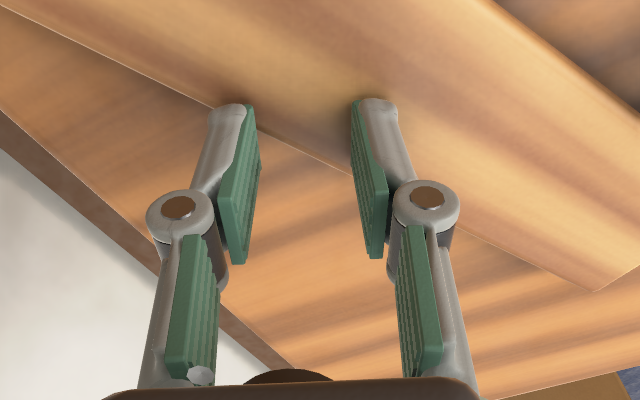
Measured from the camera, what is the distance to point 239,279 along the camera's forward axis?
0.23m

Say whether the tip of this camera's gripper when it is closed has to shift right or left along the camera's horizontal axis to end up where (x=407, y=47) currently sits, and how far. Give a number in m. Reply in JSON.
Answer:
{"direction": "right", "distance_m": 0.029}

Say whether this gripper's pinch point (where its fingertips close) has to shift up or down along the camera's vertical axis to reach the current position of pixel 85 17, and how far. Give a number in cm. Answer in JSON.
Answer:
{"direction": "up", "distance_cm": 3.8}

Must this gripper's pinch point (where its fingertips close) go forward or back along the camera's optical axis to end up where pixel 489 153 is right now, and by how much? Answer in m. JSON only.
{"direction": "forward", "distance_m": 0.020}

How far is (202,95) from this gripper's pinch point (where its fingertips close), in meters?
0.04

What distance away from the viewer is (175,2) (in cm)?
12.0

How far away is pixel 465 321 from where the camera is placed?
26.2 centimetres

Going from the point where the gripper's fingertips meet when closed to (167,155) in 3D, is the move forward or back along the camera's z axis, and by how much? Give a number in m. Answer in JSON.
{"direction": "forward", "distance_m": 0.043}

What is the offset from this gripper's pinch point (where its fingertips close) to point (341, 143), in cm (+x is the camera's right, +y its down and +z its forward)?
(1.2, -0.8, 1.6)

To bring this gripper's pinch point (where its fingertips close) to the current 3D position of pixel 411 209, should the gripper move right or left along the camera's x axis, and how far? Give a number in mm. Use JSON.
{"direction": "right", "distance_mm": 25}

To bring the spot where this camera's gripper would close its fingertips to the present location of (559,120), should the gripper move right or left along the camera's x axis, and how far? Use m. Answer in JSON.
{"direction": "right", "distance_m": 0.082}

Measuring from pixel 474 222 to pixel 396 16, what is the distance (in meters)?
0.09

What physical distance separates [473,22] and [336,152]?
2.23 inches

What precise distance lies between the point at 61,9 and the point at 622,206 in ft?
0.65

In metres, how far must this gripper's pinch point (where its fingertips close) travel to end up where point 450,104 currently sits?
0.05

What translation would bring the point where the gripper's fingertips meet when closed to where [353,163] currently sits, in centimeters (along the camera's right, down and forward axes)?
(1.5, 0.0, 1.0)

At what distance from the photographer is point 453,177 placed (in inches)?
6.40

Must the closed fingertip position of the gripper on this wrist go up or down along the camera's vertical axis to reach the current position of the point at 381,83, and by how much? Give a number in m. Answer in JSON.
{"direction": "up", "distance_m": 0.024}

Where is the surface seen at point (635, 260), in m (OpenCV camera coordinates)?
(0.135, 0.026, 0.196)

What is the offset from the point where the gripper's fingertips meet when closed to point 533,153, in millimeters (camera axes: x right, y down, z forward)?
(78, -5, 21)
